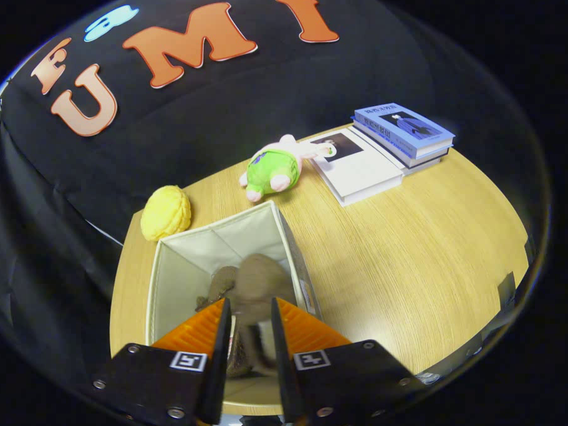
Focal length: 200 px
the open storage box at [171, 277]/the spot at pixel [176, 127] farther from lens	spot at pixel [176, 127]
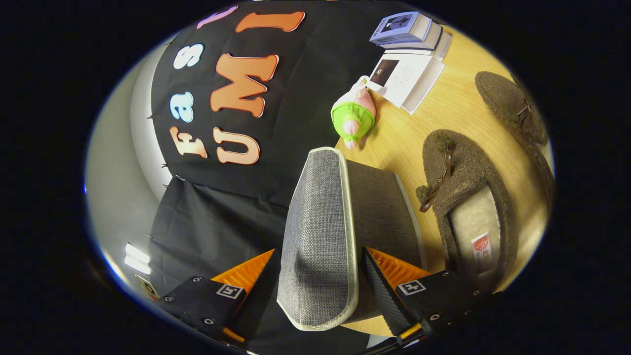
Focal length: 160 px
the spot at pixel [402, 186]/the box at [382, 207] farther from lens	spot at pixel [402, 186]
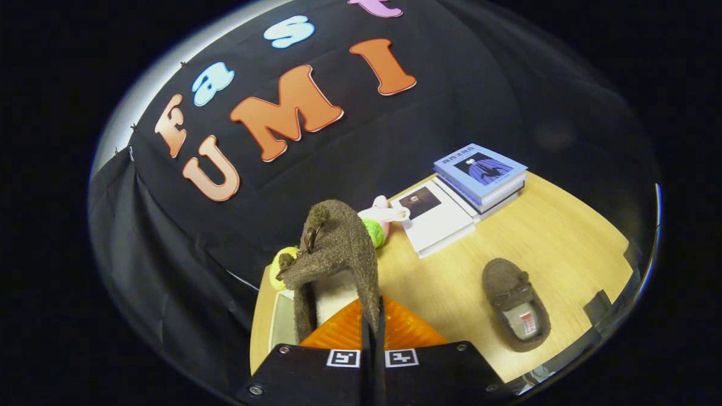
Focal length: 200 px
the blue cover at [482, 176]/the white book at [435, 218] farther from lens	white book
